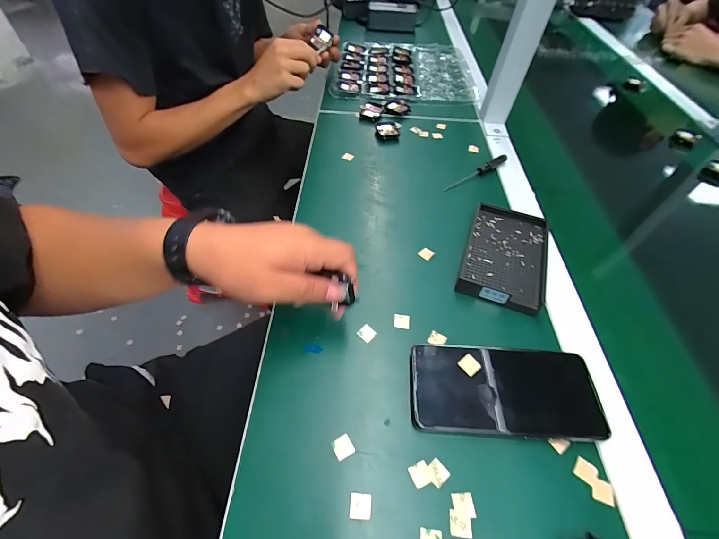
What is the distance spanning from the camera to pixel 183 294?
1151 millimetres

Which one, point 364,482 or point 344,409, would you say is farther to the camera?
point 344,409

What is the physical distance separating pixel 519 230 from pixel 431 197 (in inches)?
4.96

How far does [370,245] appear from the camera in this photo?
419 millimetres

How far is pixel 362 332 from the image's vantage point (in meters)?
0.34

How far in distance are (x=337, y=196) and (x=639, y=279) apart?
877 millimetres

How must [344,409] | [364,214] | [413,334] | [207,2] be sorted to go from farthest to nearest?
[207,2], [364,214], [413,334], [344,409]

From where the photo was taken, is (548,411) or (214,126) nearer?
(548,411)

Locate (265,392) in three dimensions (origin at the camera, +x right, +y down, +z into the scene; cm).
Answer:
(-8.5, 11.2, 30.4)

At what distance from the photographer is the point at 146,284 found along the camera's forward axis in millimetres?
308

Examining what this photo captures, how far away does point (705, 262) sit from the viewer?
2.597 ft

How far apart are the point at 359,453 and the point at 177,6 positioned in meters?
0.80

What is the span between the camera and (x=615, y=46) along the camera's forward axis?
4.013ft

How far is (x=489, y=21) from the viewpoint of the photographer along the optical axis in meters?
1.17

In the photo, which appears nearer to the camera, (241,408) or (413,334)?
(413,334)

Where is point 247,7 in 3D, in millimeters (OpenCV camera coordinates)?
(-245, -574, 734)

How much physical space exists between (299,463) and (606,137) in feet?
5.26

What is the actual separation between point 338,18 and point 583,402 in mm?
1166

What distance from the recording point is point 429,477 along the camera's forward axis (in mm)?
267

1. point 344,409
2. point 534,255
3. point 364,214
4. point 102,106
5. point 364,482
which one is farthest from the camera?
point 102,106

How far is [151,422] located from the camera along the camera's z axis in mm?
390

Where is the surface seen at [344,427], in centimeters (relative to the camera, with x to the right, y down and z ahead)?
(-1.3, 13.6, 28.7)

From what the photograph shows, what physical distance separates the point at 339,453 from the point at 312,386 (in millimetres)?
62
